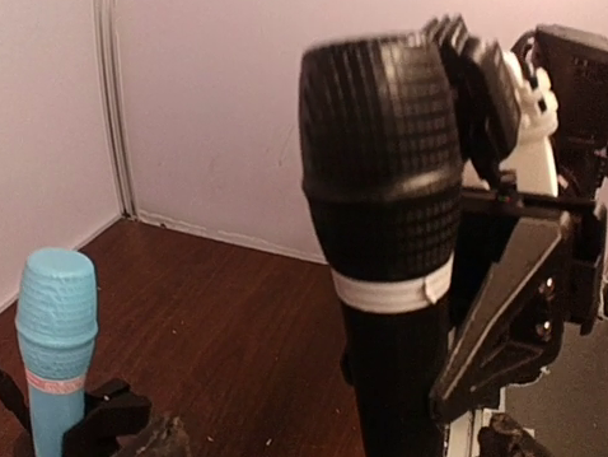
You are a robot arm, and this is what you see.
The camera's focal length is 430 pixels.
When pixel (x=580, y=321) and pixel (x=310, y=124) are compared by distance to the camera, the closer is pixel (x=310, y=124).
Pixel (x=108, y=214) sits 90.1 centimeters from the camera.
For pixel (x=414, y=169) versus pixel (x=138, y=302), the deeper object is pixel (x=138, y=302).
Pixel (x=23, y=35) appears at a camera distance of 58.8 centimeters.
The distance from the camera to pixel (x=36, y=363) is 18.3 centimeters.
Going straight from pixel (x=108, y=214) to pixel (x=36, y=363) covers 78.6 centimeters.
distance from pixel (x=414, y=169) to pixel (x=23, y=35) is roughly 78.4 centimeters
